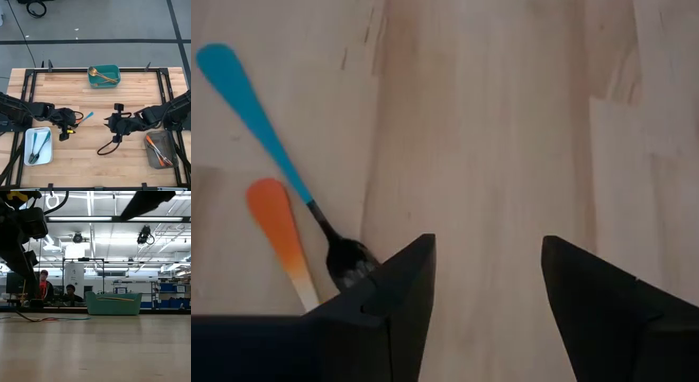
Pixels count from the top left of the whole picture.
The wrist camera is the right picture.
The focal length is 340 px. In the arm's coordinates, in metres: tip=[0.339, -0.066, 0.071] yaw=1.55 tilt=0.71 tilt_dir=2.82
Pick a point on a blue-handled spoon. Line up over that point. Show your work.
Blue-handled spoon: pixel (257, 120)
Where the gripper would land: (447, 275)
Error right in the image ≈ -0.101 m
Error up in the image ≈ 0.073 m
Image right, in the arm's axes = (cos(yaw), sin(yaw)) = (cos(1.55), sin(1.55)) = (0.021, 1.000)
Image up, in the arm's axes = (-sin(yaw), cos(yaw)) = (-1.000, 0.021)
Move = error right × image right + error up × image up = -0.101 × (0.021, 1.000) + 0.073 × (-1.000, 0.021) = (-0.075, -0.099) m
Target = tip + move = (0.339, -0.066) + (-0.075, -0.099) = (0.264, -0.165) m
Distance to move = √((-0.075)² + (-0.099)²) = 0.124 m
Lined up before moving (within 0.02 m)? 0.124 ≥ 0.02, so no
